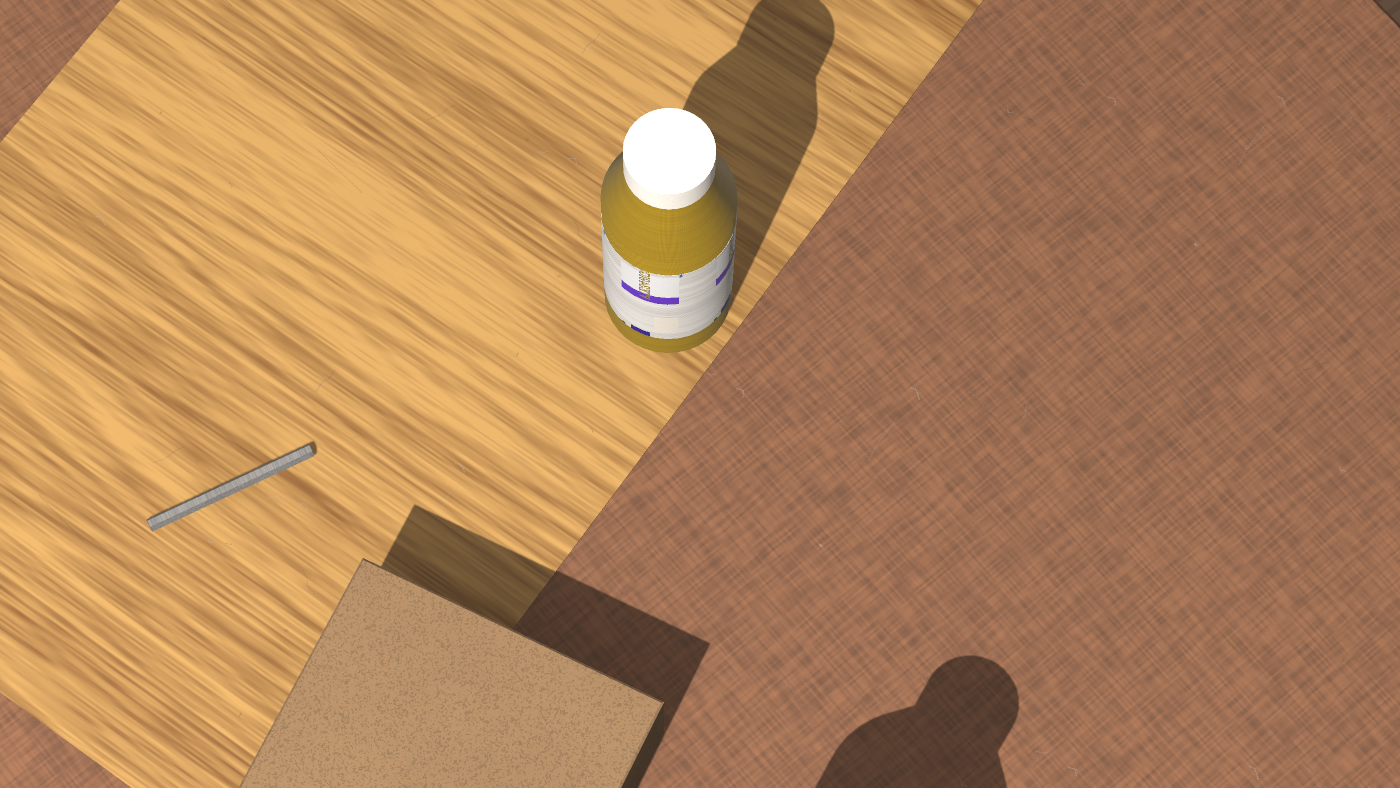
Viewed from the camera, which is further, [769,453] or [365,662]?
[769,453]

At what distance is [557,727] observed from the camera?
3.630 ft

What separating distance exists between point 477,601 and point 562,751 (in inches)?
3.41

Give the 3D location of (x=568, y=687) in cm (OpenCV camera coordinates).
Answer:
(-4.3, 9.6, 111.1)

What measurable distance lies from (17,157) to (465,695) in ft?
0.901

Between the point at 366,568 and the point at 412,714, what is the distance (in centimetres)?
5.2

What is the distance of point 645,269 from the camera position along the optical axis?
1.125m

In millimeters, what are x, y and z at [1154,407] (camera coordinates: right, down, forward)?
(161, 5, 1197)

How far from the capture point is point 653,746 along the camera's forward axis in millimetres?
1141

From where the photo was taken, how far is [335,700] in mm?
1108

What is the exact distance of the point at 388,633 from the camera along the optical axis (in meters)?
1.116

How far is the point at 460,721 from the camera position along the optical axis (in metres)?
1.107

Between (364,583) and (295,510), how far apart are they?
7.0 centimetres

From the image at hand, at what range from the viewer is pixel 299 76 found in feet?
4.045

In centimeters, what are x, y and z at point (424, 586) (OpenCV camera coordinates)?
(-9.6, 6.7, 117.2)

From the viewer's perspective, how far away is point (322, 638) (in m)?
1.115

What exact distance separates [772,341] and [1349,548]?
0.706 feet

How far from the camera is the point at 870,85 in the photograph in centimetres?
123.5

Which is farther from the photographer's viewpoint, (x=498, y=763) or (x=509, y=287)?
(x=509, y=287)

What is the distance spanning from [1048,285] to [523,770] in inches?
10.53

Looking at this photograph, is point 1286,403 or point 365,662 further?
point 1286,403
